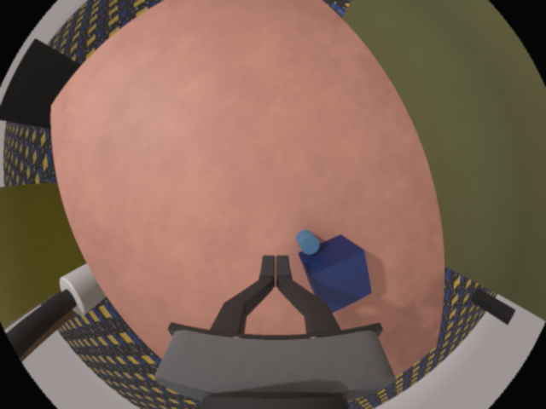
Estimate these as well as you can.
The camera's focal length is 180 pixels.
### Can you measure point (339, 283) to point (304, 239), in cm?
5.4

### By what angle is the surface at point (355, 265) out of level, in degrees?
0

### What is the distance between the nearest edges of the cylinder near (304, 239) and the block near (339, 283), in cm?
0.5

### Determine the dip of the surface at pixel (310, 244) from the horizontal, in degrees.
0

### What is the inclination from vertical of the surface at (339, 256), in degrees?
1

